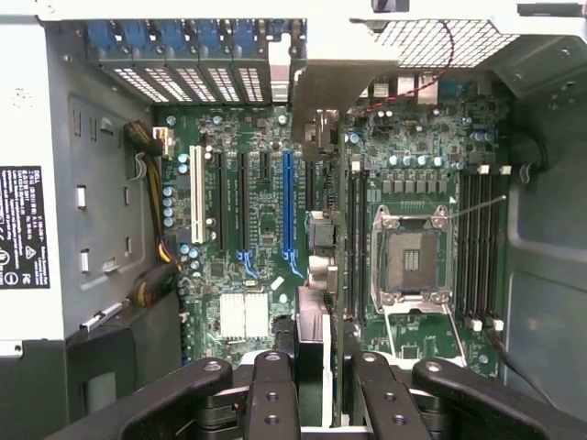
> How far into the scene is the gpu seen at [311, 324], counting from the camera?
12.3 centimetres
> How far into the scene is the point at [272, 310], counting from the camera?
33.9 centimetres
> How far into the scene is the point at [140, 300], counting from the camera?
26.6 centimetres
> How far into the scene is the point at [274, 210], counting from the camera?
33.3 centimetres
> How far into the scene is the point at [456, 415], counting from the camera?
9.5 centimetres
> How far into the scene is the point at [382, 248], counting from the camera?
33.7 centimetres
